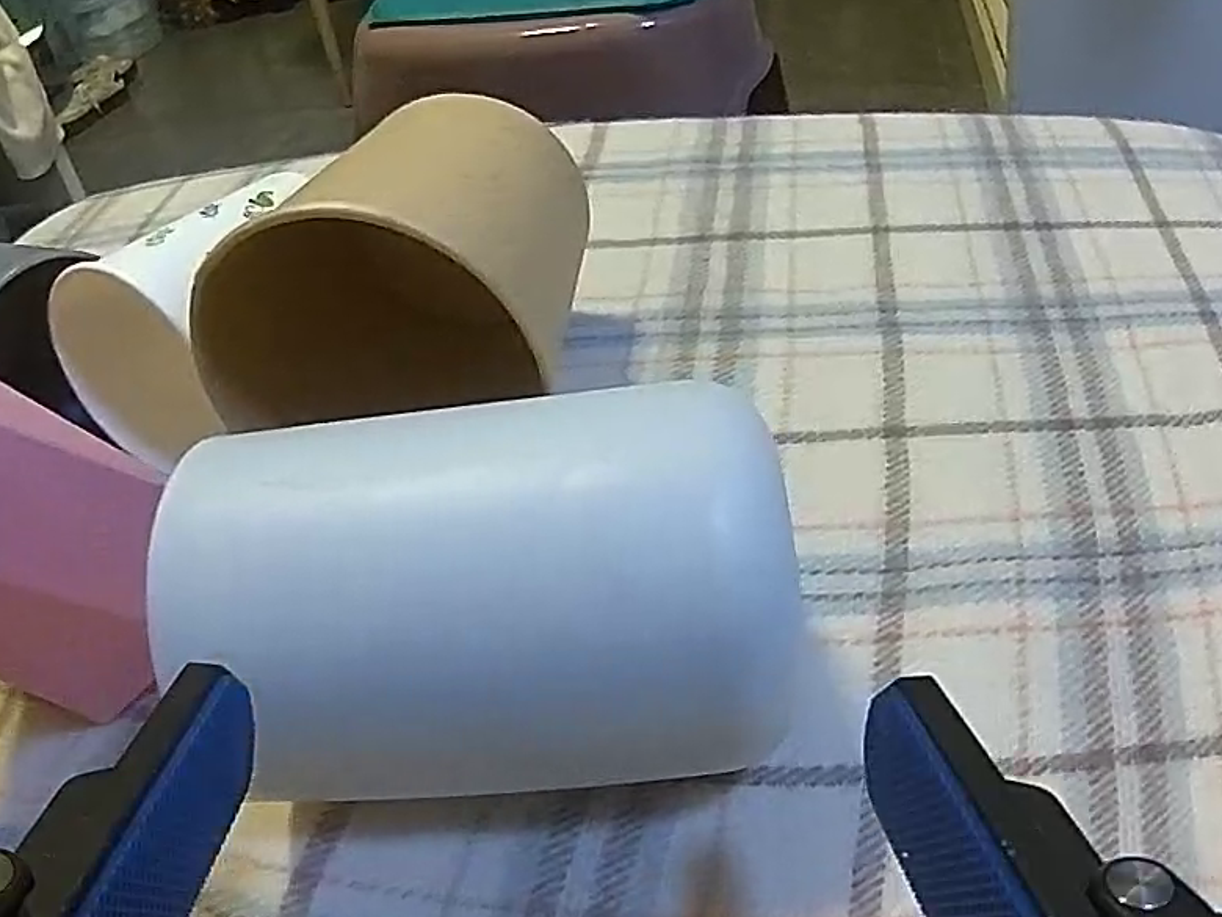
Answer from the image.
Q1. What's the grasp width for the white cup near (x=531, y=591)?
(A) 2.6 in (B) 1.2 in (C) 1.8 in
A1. A

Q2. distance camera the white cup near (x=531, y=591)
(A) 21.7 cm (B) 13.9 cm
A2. B

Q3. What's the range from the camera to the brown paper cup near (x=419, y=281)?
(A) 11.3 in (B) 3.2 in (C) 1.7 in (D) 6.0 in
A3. A

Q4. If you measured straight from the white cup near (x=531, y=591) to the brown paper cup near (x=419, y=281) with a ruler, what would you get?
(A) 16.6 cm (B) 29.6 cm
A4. A

